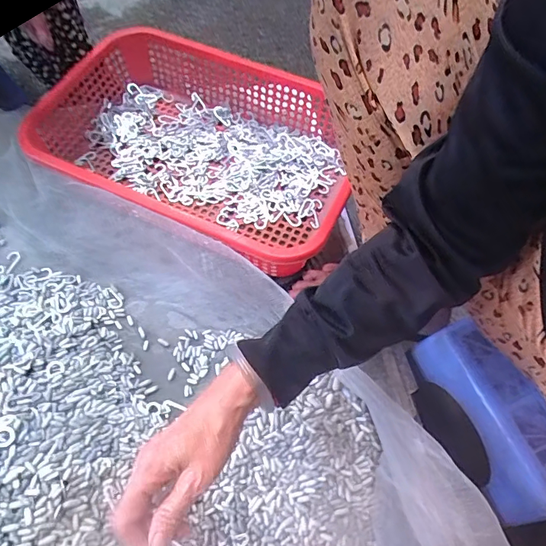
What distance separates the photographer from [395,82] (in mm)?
320

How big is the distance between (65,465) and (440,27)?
19.63 inches

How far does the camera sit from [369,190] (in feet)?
1.36

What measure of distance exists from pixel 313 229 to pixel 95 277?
1.058 feet

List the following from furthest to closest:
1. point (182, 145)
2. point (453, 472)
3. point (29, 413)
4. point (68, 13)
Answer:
point (182, 145) → point (68, 13) → point (29, 413) → point (453, 472)

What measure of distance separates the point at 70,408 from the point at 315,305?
0.31 meters

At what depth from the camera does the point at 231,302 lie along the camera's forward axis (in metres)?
0.58

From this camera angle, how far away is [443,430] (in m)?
0.75

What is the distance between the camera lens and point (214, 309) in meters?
0.59

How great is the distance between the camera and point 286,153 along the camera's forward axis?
2.322 ft

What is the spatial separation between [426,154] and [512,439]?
333 mm

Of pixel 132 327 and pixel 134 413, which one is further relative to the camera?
pixel 132 327

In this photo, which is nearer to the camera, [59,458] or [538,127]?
[538,127]

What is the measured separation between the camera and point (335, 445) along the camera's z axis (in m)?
0.48

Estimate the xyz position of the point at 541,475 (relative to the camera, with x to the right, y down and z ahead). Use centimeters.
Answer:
(27.5, 20.8, 44.9)

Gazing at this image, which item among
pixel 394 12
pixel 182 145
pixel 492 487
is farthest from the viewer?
pixel 182 145

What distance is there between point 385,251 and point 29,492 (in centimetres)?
38.7

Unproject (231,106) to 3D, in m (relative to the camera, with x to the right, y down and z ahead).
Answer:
(-0.071, -0.284, 0.748)

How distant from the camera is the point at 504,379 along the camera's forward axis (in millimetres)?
498

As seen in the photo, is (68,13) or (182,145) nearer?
(68,13)

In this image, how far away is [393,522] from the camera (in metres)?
0.47

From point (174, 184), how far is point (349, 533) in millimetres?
527

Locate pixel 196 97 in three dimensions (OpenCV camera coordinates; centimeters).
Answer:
(-13.2, -30.4, 75.9)
